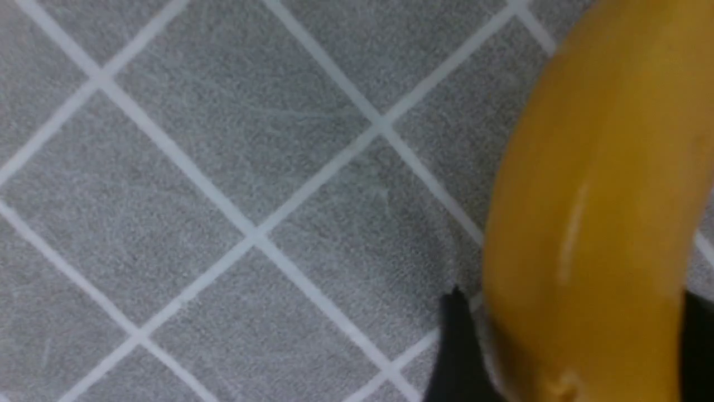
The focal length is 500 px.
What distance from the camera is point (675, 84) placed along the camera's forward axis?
0.286 feet

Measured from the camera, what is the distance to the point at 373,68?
0.114 m

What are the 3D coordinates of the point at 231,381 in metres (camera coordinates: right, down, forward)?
(-0.034, 0.043, 0.127)

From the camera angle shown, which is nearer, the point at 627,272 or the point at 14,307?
the point at 627,272

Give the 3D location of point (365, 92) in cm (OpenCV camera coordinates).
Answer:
(-0.1, -2.7, 11.5)

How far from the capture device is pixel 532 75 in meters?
0.116

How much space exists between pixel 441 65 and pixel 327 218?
0.044 metres

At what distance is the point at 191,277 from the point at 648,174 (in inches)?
3.91

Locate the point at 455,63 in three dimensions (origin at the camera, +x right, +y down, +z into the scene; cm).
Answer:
(2.0, -3.3, 11.5)

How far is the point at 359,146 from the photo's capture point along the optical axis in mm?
117

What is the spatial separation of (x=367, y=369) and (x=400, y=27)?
83mm

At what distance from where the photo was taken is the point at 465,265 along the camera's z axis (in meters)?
0.123

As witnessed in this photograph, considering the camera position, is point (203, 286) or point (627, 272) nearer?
point (627, 272)

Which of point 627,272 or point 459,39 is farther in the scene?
point 459,39

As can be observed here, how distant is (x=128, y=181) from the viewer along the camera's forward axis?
0.382 ft

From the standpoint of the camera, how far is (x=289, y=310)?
12.4cm

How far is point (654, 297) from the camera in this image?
9.2cm

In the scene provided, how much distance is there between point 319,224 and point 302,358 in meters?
0.034

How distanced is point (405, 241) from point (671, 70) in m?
0.064

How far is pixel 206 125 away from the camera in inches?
4.52

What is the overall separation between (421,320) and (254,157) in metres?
0.057
